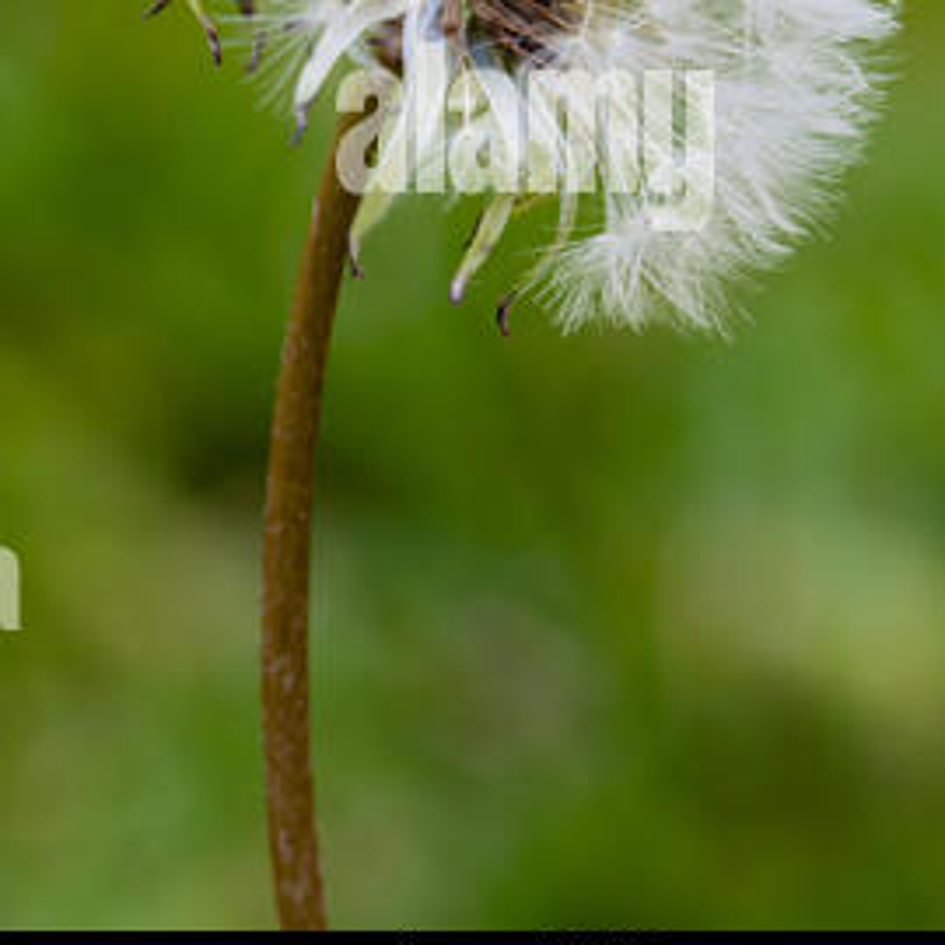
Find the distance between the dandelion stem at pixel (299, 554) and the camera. The camera is 16.7 centimetres from the dandelion stem at pixel (299, 554).
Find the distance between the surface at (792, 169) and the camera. The camera is 18.1 centimetres from the surface at (792, 169).
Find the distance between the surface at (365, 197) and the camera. The camera is 16.5 centimetres from the surface at (365, 197).
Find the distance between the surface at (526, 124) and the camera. The camera is 17.0 centimetres from the surface at (526, 124).
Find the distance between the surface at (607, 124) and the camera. The camera is 17.7 centimetres from the surface at (607, 124).
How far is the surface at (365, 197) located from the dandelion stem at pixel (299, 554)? Around 1.8 centimetres, point to point.
